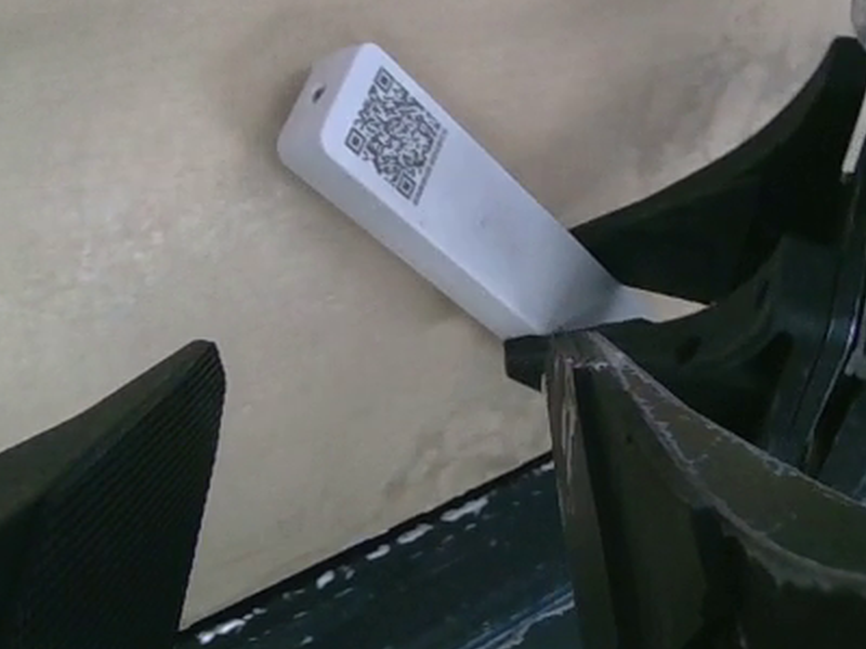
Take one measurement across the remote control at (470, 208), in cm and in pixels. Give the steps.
Actual size ≈ 3.8 cm
Endpoints: (415, 269), (505, 170)
Apparent size = √((505 − 415)² + (269 − 170)²) = 134 px
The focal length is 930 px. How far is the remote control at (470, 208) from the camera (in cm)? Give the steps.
Depth = focal length × actual size / apparent size = 930 × 3.8 / 134 = 26.4 cm
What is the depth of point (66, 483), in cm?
8.5
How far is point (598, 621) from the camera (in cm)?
11.9
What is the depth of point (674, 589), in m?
0.084
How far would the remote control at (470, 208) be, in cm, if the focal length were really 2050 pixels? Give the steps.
Depth = focal length × actual size / apparent size = 2050 × 3.8 / 134 = 58.1 cm
